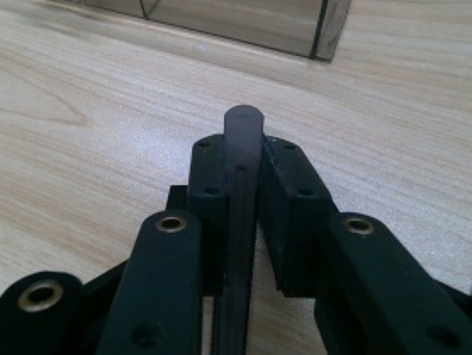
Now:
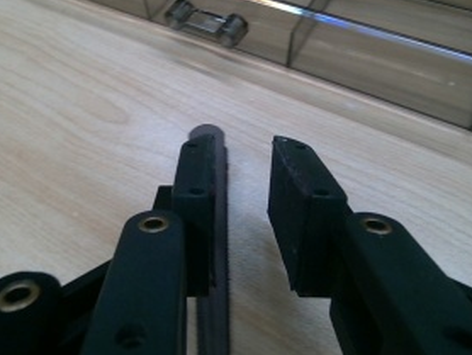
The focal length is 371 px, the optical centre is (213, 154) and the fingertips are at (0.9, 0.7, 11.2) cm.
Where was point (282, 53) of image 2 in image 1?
[137, 5]
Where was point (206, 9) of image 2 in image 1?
out of view
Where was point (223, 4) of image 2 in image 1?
out of view
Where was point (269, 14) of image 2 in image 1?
out of view
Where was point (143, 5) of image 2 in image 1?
out of view
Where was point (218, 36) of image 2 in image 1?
out of view
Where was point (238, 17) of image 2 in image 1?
out of view
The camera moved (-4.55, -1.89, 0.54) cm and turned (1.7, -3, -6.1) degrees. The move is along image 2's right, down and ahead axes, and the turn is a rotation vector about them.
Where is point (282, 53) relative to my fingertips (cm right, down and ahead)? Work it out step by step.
In image 1: (137, 5)
Lens distortion: small
Corrected for the turn = (137, 5) rotated by (-1.7, 3, 6.1) degrees = (173, 13)
Parallax in x = 173 - 282 = -109 px
Pixels from centre = 173 - 213 = -40 px
Depth = (focal length × move right - pixels from centre × move ahead) / parallax = (371 × (-4.55) - (-40) × 0.54) / (-109) = (-1688.05 - (-21.6)) / (-109) = -1666.45 / (-109) = 15.3 cm
Right of the camera = (x - centre x) × depth / focal length = (282 - 213) × 15.3 / 371 = 2.8 cm
Down from the camera = (y - centre y) × depth / focal length = (53 - 154) × 15.3 / 371 = -4.2 cm
Offset = (right, down, depth) - fingertips = (2.8, -4.2, 15.3) - (0.9, 0.7, 11.2) = (1.9, -4.9, 4.1) cm
Between the fingers? no
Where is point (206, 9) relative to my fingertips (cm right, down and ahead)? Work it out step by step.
In image 1: out of view, so can't triangulate
Estimated depth ≈ 15.1 cm
Right of the camera = (x - centre x) × depth / focal length = (206 - 213) × 15.1 / 371 = -0.3 cm
Down from the camera = (y - centre y) × depth / focal length = (9 - 154) × 15.1 / 371 = -5.9 cm
Offset = (right, down, depth) - fingertips = (-0.3, -5.9, 15.1) - (0.9, 0.7, 11.2) = (-1.2, -6.6, 3.9) cm
Between the fingers? no
